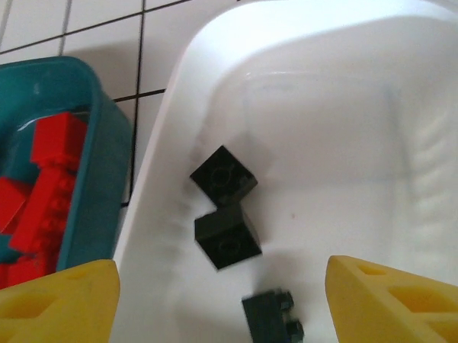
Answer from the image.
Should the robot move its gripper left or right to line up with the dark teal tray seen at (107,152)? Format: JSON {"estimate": "left"}
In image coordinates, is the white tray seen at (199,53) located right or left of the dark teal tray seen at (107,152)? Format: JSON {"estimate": "right"}
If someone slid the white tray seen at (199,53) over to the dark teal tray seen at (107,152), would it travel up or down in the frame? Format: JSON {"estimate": "down"}
